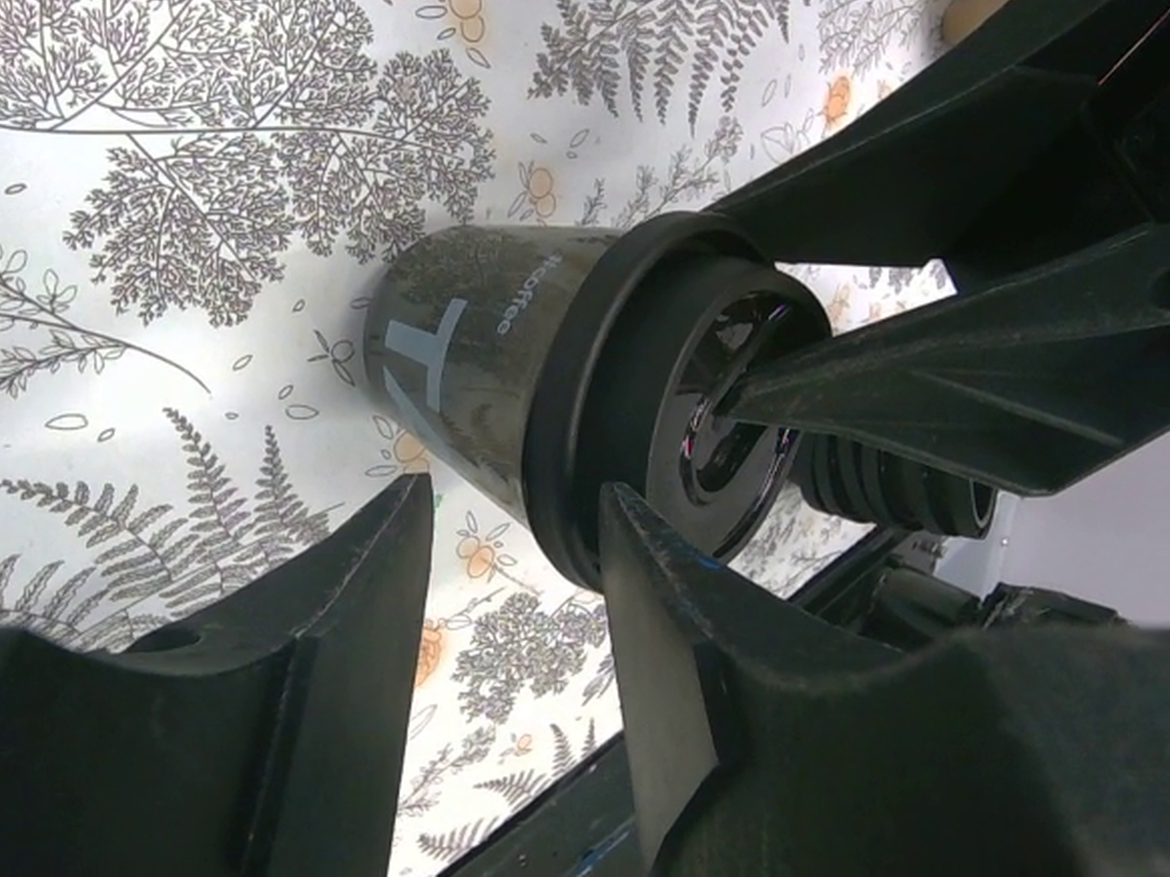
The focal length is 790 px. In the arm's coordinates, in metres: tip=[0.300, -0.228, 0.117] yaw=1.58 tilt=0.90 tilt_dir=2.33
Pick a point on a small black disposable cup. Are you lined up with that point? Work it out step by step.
Small black disposable cup: at (560, 364)
Spot straight below the gripper: (280, 387)
Error right in the picture ≈ 0.014 m
Error up in the picture ≈ 0.023 m
Picture right, in the arm's axes = (cos(yaw), sin(yaw)) = (cos(1.58), sin(1.58)) = (-0.009, 1.000)
Picture up, in the arm's axes = (-sin(yaw), cos(yaw)) = (-1.000, -0.009)
Move = error right × picture right + error up × picture up = 0.014 × (-0.009, 1.000) + 0.023 × (-1.000, -0.009) = (-0.023, 0.014) m
Target = tip + move = (0.300, -0.228) + (-0.023, 0.014) = (0.277, -0.214) m
Distance to move = √((-0.023)² + 0.014²) = 0.027 m
Lined up (within 0.02 m)? 0.027 ≥ 0.02, so no
